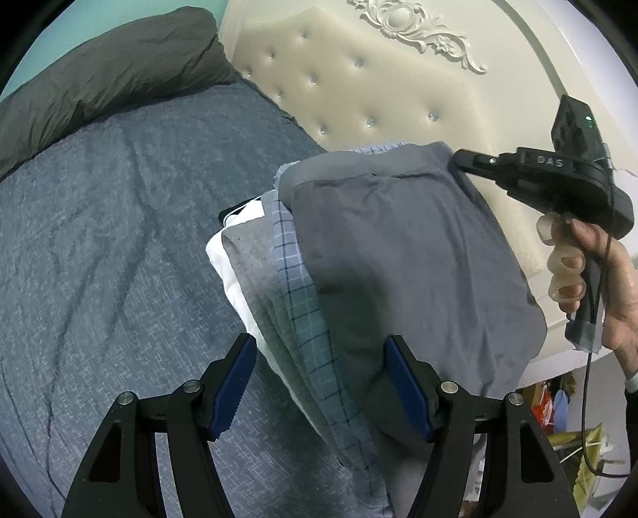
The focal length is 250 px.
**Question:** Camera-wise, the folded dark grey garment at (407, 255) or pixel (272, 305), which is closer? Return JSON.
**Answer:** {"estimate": "folded dark grey garment at (407, 255)"}

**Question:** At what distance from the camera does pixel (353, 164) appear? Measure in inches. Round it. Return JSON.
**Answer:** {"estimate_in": 6}

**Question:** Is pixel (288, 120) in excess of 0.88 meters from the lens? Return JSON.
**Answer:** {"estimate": false}

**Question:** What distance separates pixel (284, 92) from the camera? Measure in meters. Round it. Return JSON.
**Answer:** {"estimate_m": 0.55}

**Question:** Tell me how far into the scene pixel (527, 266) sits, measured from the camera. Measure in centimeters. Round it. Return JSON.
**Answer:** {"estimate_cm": 34}

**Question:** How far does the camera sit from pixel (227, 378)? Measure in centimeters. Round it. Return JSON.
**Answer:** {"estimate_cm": 8}

